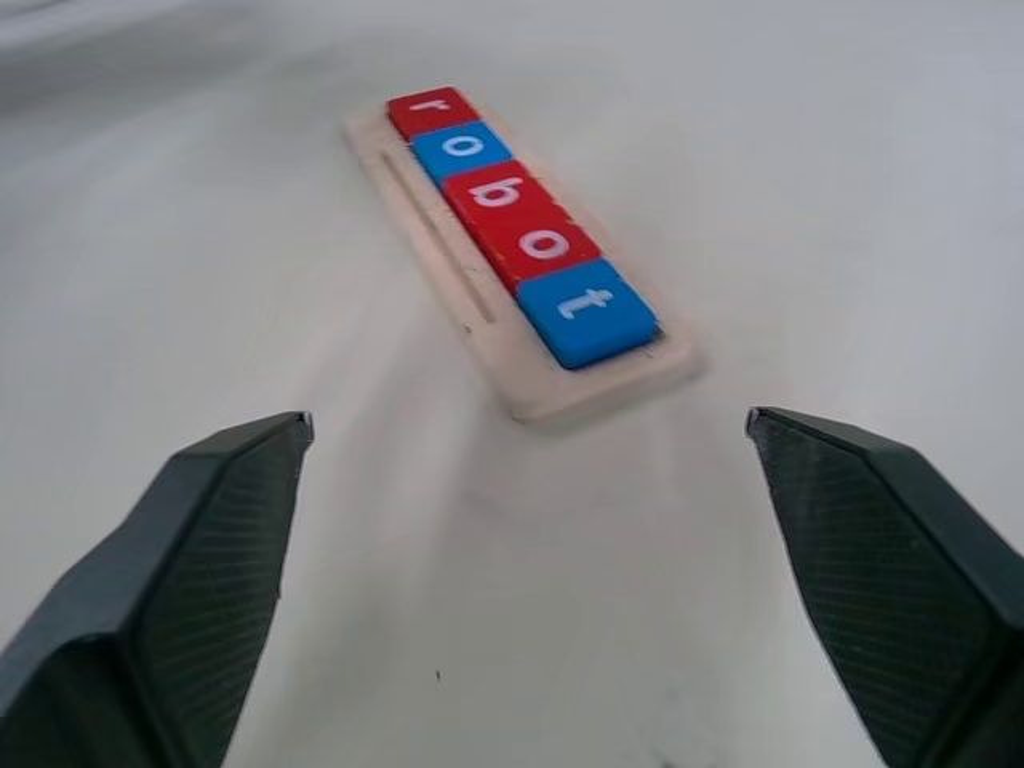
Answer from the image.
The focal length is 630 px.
- Sweeping your gaze down the frame from its upper edge, which would you notice first, the red block at pixel (442, 108) or the blue block at pixel (588, 316)?
- the red block
- Scanning the photo bottom row first and moving up, which gets encountered later, the red block at pixel (442, 108) or the blue block at pixel (588, 316)?
- the red block
